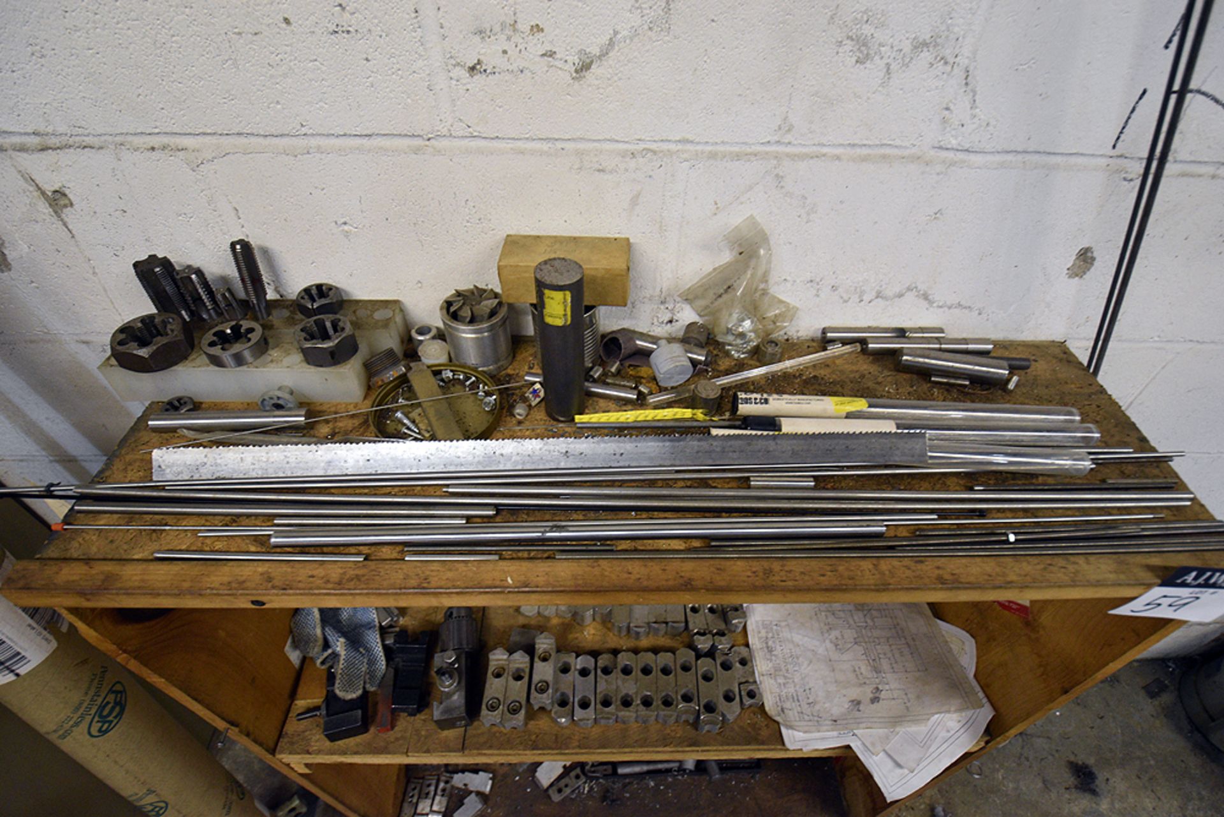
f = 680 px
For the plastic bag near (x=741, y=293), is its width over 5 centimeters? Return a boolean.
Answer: True
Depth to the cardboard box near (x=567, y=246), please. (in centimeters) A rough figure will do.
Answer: 64 centimeters.
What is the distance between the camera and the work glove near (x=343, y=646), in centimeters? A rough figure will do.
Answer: 75 centimeters.
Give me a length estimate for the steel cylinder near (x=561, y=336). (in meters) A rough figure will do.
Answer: 0.14 meters.
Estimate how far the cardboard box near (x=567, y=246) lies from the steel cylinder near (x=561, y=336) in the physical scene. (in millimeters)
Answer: 124 millimeters.
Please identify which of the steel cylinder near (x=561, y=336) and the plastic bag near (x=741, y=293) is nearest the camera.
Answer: The steel cylinder.
